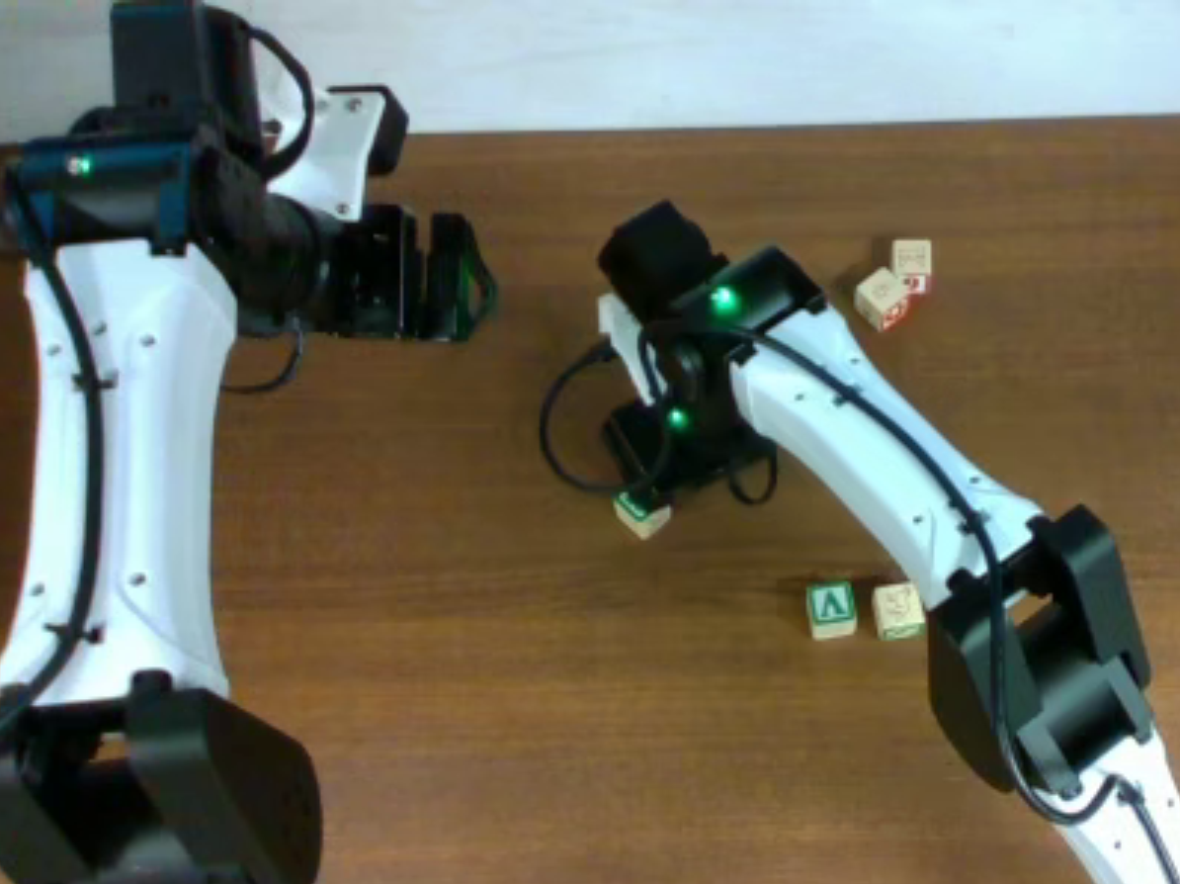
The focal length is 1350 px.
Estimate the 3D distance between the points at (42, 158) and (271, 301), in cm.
13.4
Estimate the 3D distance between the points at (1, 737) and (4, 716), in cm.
0.7
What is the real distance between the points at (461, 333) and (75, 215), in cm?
21.7
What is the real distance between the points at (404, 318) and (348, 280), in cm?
3.3
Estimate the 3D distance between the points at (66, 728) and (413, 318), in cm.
28.9
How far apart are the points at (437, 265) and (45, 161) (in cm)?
20.9
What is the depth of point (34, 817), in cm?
45.6
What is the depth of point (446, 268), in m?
0.701
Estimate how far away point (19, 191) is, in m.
0.530
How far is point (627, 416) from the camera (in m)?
0.862
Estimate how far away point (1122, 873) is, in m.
0.654
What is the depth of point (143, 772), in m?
0.446
